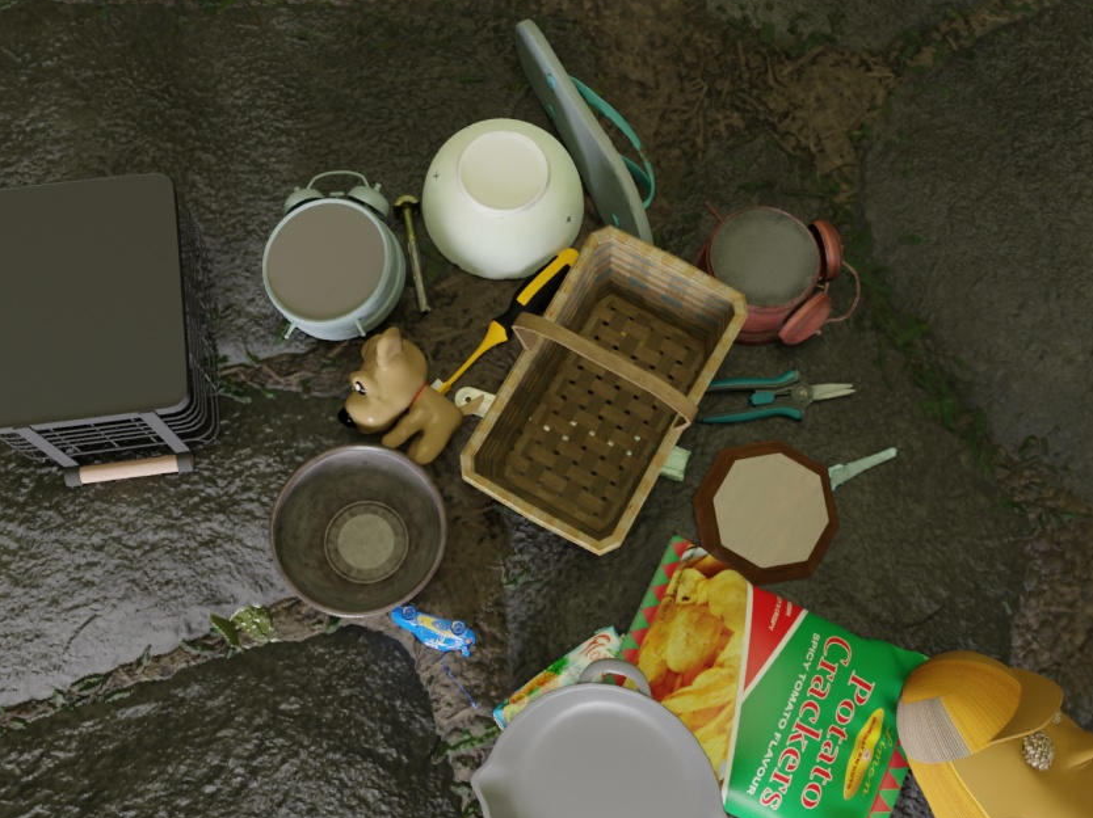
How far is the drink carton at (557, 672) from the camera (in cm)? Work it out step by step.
Edges: (492, 716), (620, 635)
Real span across the line of sight ≈ 12.6 cm
Span in pixels = √((620 - 492)² + (716 - 635)²) = 151 px
Focal length ≈ 1200 px
Distance = focal length · real span / span in pixels = 1200 · 12.6 / 151 = 100.1 cm
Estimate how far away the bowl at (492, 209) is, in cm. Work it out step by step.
Edges: (420, 200), (584, 200)
Real span across the line of sight ≈ 15.0 cm
Span in pixels = 584 - 420 = 164 px
Distance = focal length · real span / span in pixels = 1200 · 15.0 / 164 = 109.8 cm
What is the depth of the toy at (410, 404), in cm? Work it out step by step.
Edges: (362, 344), (455, 431)
Real span across the line of sight ≈ 10.9 cm
Span in pixels = √((455 - 362)² + (431 - 344)²) = 127 px
Distance = focal length · real span / span in pixels = 1200 · 10.9 / 127 = 103.0 cm
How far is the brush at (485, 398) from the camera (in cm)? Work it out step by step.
Edges: (459, 392), (686, 467)
Real span across the line of sight ≈ 21.4 cm
Span in pixels = √((686 - 459)² + (467 - 392)²) = 239 px
Distance = focal length · real span / span in pixels = 1200 · 21.4 / 239 = 107.4 cm
